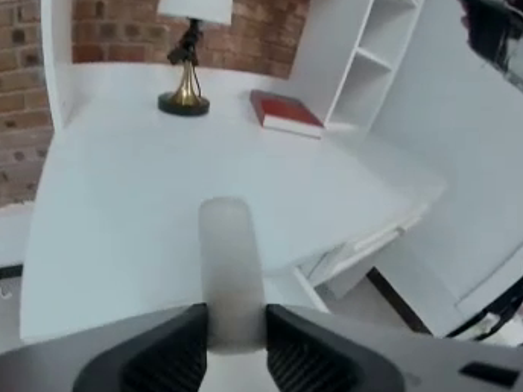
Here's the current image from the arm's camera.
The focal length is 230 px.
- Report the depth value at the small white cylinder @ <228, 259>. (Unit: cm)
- ~11.8 cm
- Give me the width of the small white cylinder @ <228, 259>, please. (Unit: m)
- ~0.033 m
